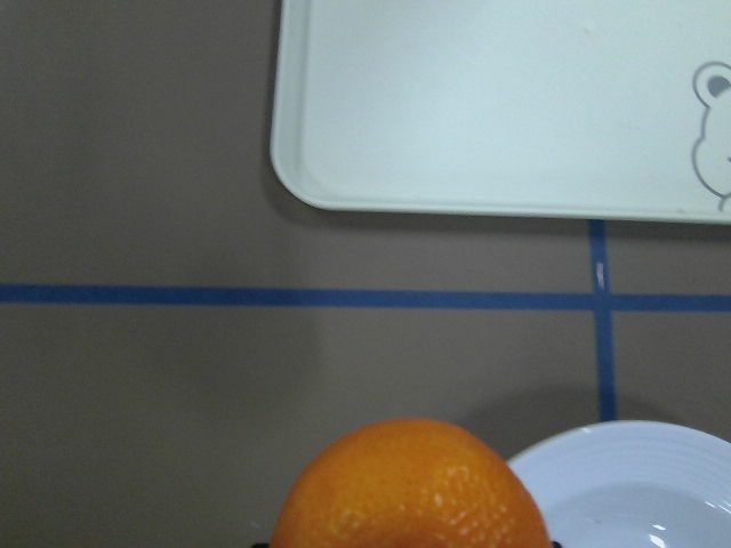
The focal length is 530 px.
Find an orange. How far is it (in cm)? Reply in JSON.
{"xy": [402, 482], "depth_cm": 15.6}
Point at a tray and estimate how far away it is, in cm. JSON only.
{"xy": [585, 109], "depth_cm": 31.9}
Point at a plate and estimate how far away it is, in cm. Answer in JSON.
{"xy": [631, 484], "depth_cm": 24.6}
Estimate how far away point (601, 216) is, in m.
0.30
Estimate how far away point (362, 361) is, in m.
0.28
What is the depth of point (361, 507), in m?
0.15
